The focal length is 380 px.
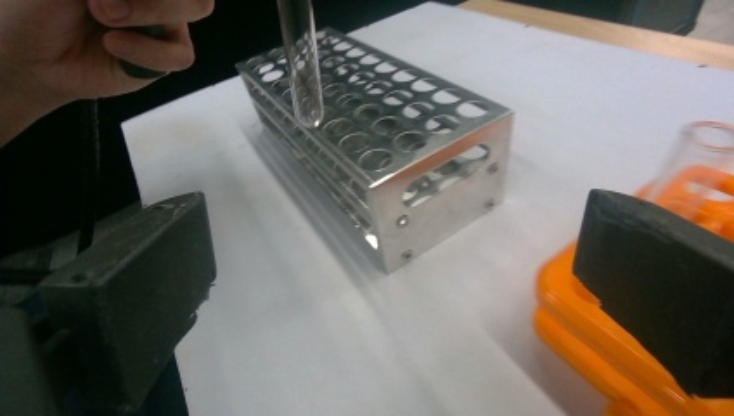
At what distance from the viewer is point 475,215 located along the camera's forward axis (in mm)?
256

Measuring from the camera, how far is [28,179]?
1.154 meters

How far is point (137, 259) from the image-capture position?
0.061 m

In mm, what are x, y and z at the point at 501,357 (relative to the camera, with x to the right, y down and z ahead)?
(69, 76, 190)

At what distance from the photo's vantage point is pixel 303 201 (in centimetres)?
30.5

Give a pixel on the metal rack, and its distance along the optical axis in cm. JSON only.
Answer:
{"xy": [381, 137], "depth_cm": 21.9}

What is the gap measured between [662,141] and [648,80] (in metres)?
0.098

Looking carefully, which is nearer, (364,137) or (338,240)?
(364,137)

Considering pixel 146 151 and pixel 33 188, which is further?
pixel 33 188

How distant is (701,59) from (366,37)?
39.3 cm

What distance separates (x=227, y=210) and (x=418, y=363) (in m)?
0.201

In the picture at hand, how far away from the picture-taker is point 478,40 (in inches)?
18.44

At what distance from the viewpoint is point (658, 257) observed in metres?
0.069

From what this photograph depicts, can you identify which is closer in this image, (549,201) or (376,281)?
(376,281)

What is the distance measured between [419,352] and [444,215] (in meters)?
0.084

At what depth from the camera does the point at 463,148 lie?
8.35 inches

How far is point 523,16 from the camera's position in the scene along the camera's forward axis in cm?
54.8

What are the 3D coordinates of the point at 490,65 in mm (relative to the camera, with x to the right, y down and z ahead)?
(140, -161, 418)
